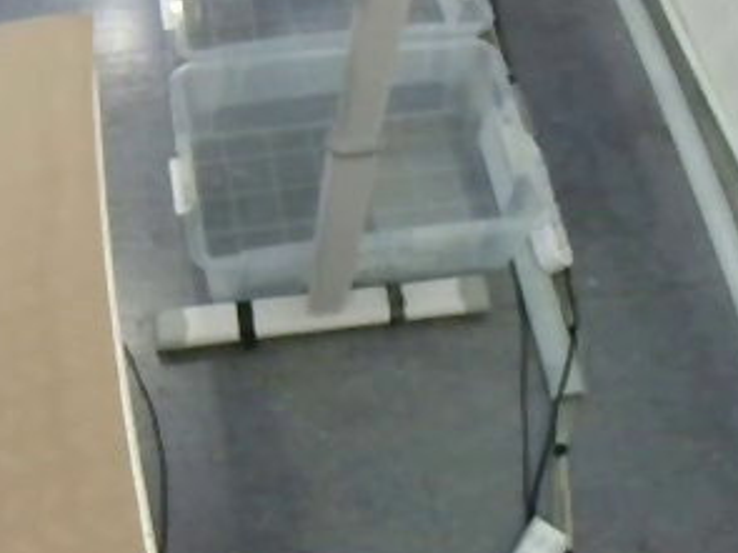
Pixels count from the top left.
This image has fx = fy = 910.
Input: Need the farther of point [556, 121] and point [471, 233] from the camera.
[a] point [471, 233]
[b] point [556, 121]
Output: [b] point [556, 121]
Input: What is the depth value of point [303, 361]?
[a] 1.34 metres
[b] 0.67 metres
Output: [a] 1.34 metres
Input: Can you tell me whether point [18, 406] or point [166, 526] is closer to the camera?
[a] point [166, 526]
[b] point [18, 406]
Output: [b] point [18, 406]
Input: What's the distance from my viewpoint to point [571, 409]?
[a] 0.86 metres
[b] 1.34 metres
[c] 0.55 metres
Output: [b] 1.34 metres
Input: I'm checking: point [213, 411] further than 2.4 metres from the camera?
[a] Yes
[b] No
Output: [b] No
